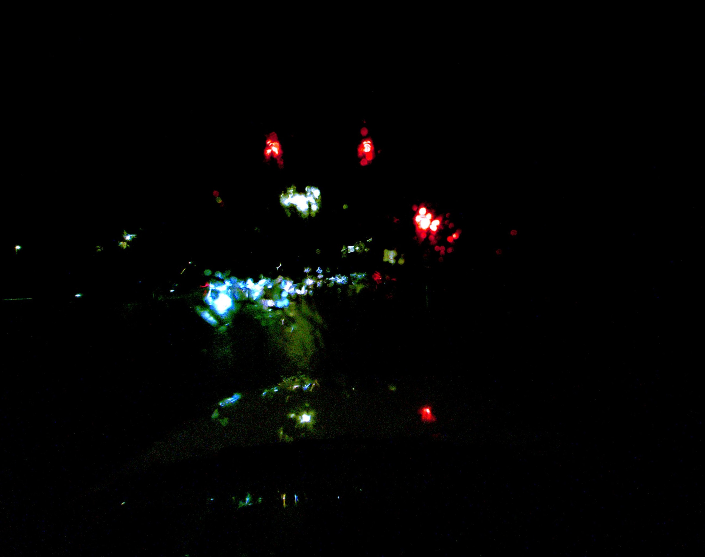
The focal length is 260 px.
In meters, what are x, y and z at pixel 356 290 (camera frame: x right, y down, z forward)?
(-0.37, 3.62, 70.72)

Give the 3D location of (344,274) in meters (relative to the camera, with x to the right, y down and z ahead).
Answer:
(-3.52, -0.71, 70.83)

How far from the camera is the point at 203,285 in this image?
1404 inches

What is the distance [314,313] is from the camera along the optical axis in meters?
11.4

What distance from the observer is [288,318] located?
32.5 ft

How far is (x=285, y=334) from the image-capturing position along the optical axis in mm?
7155

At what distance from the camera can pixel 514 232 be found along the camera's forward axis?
17.0 feet

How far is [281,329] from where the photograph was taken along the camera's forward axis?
25.5 ft

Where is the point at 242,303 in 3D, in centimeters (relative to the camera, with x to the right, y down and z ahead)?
(-823, 188, 1892)

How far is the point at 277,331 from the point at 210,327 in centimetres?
242

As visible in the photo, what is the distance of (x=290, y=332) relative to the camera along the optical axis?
7567 mm

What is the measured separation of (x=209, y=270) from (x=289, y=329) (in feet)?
94.2

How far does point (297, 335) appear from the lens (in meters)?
7.20

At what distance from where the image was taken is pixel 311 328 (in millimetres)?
7883
